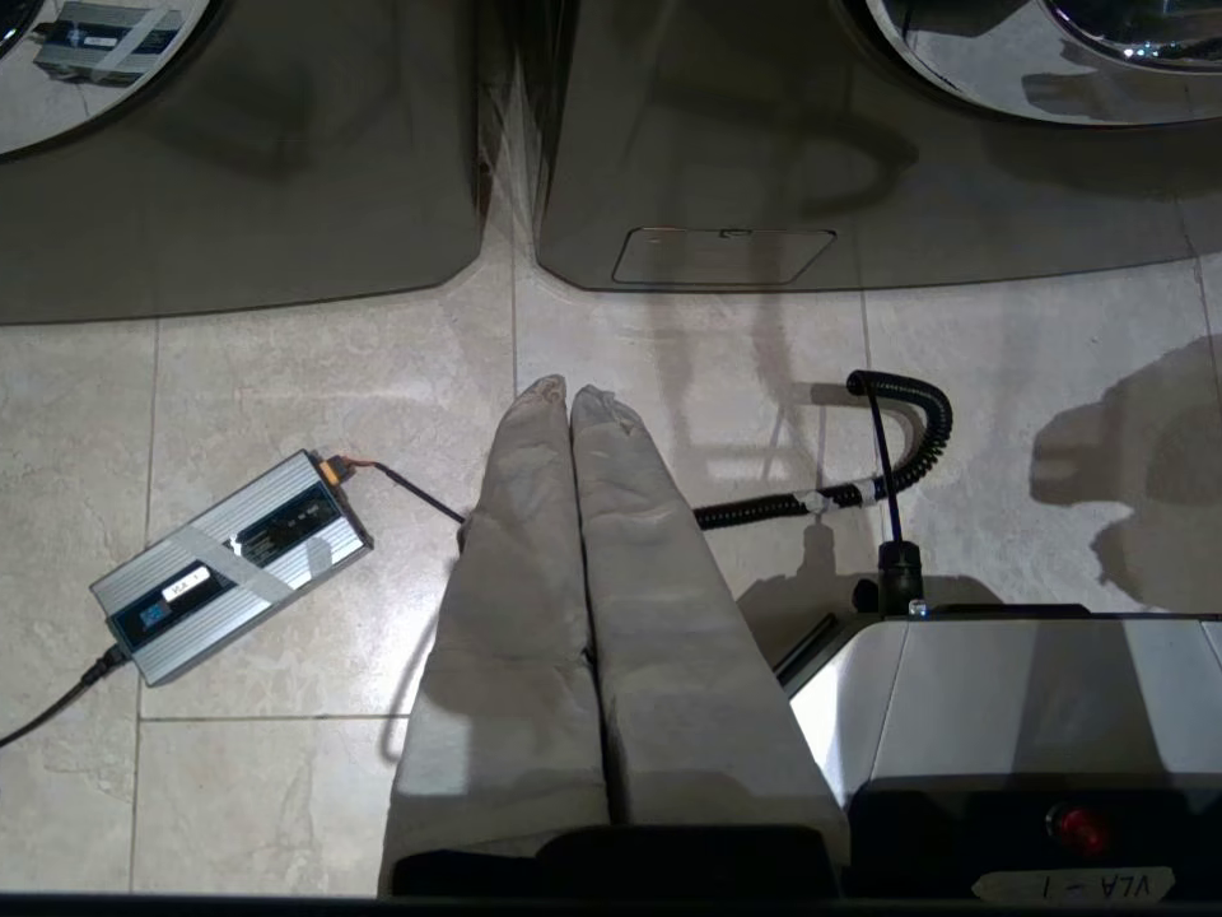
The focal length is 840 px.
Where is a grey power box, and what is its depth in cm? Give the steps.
Pixel: (279, 536)
Edges: (118, 640), (342, 495)
Span in pixels = √((342 − 118)² + (640 − 495)²) = 267 px
True span ≈ 21.8 cm
Distance = focal length × true span / span in pixels = 840 × 21.8 / 267 = 68.6 cm
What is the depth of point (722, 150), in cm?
52.7
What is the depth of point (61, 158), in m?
0.492
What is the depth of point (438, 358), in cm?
77.4
